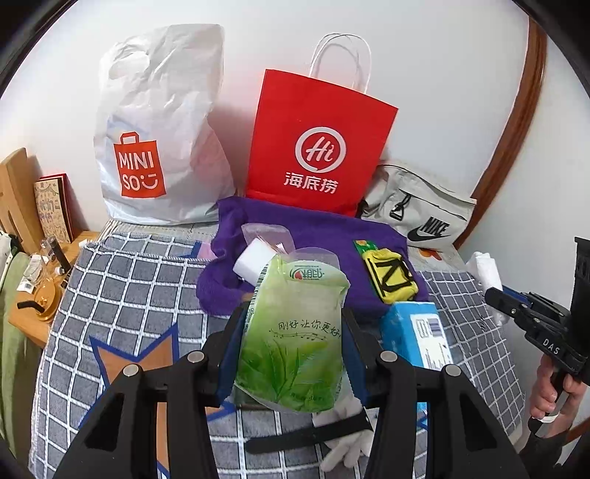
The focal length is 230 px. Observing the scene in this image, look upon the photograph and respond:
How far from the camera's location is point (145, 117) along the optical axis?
0.649ft

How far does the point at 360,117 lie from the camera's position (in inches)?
12.12

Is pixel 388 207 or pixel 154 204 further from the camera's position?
pixel 388 207

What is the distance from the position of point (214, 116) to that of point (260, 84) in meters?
0.114

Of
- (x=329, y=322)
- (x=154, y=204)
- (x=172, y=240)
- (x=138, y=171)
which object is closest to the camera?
(x=329, y=322)

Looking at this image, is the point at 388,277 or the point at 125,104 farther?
the point at 388,277

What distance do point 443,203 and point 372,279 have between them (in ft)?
0.949

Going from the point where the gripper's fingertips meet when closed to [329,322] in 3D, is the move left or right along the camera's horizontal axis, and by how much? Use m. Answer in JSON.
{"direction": "right", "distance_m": 0.019}

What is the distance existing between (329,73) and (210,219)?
1.216 ft

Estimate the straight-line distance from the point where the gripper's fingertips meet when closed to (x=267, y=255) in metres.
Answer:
0.172

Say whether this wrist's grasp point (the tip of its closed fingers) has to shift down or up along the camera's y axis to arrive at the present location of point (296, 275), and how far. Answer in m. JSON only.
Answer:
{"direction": "up", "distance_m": 0.025}

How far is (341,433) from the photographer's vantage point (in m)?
0.191

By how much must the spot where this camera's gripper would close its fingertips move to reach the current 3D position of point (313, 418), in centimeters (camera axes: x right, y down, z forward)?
(2.6, 15.2, 8.2)

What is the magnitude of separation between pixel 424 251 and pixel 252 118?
20.11 inches

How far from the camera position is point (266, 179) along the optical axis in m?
0.387

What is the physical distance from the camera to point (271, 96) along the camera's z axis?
0.278 metres

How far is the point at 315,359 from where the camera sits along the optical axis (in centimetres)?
9.6

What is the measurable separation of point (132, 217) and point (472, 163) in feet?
2.944

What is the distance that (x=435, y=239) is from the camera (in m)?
0.485

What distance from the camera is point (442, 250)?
529 millimetres

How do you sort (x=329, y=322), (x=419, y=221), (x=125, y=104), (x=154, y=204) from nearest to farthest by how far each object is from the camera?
(x=329, y=322) < (x=125, y=104) < (x=154, y=204) < (x=419, y=221)

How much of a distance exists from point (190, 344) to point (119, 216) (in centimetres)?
27.7

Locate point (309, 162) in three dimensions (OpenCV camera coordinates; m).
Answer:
(0.031, -0.160, 0.364)

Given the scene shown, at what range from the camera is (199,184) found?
30.7cm

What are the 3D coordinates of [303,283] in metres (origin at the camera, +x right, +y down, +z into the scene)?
(0.006, 0.014, 0.117)

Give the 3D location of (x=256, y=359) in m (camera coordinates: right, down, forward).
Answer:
(-0.016, 0.047, 0.094)

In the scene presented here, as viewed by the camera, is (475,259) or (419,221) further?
(419,221)
